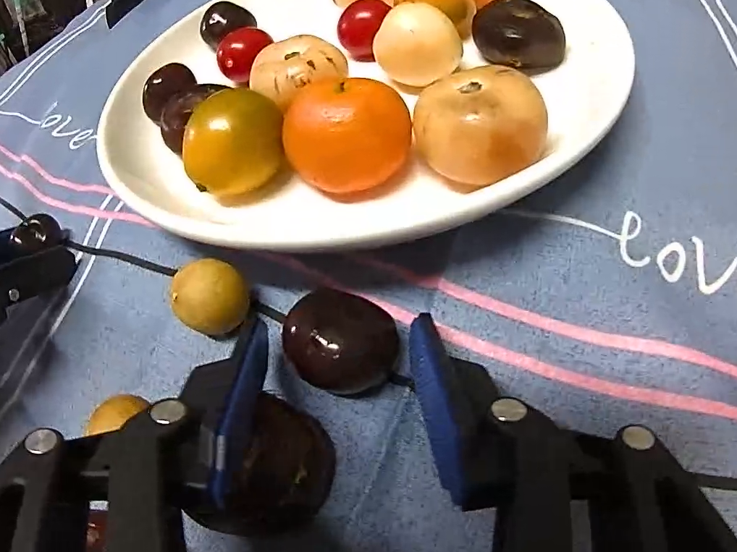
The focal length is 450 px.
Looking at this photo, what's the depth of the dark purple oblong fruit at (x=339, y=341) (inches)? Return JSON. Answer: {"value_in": 4.3}
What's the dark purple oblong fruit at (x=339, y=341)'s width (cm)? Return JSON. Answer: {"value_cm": 3.1}
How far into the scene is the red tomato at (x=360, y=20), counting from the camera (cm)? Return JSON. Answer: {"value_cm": 20.5}
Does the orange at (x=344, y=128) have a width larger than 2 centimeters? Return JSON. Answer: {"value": true}
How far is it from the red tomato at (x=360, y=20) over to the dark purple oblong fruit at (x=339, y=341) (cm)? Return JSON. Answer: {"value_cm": 15.9}
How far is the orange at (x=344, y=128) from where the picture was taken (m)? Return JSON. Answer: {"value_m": 0.138}
